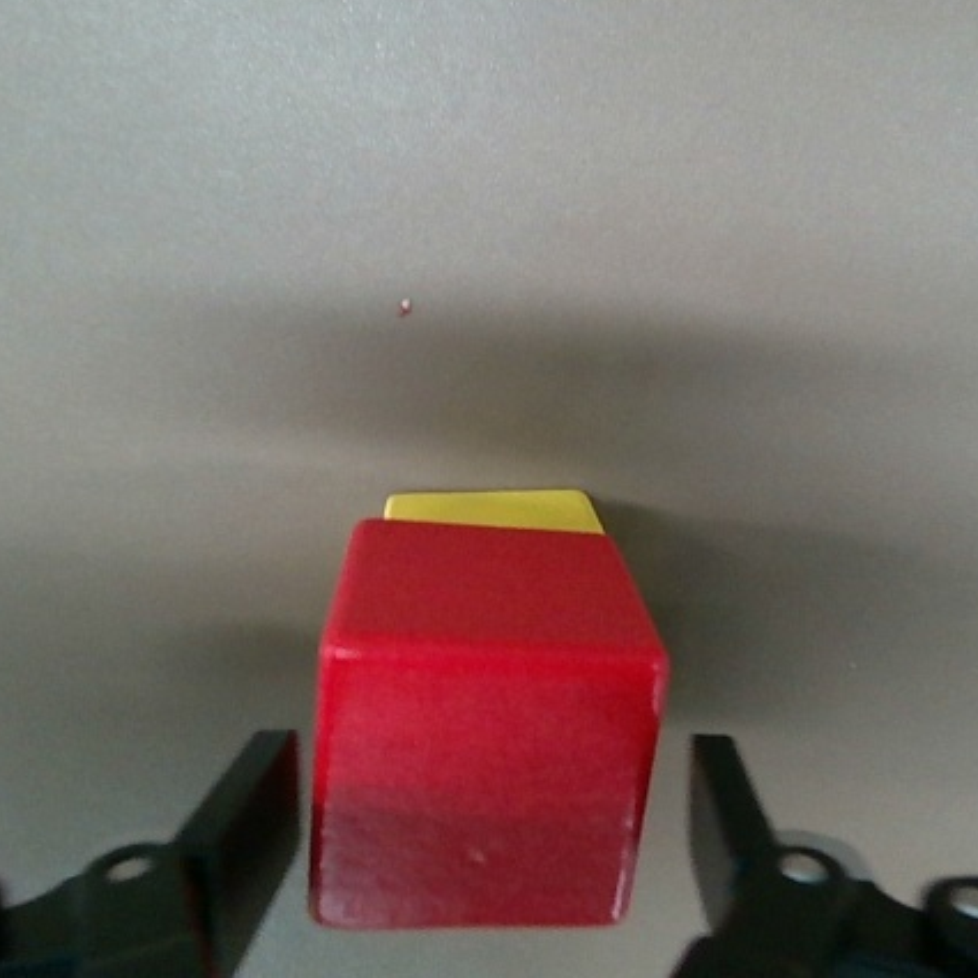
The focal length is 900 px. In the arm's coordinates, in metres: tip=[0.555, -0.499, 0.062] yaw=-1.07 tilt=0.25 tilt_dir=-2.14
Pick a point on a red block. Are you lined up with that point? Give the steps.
Red block: at (486, 726)
Going straight down, the gripper lands at: (494, 772)
Error right in the picture ≈ -0.001 m
Error up in the picture ≈ 0.025 m
Picture right, in the arm's axes = (cos(yaw), sin(yaw)) = (cos(-1.07), sin(-1.07)) = (0.480, -0.877)
Picture up, in the arm's axes = (-sin(yaw), cos(yaw)) = (0.877, 0.480)
Move = error right · picture right + error up · picture up = -0.001 · (0.480, -0.877) + 0.025 · (0.877, 0.480) = (0.021, 0.013) m
Goal = tip + move = (0.555, -0.499) + (0.021, 0.013) = (0.576, -0.486) m
Length of the move = √(0.021² + 0.013²) = 0.025 m
Lined up (within 0.02 m)? 0.025 ≥ 0.02, so no
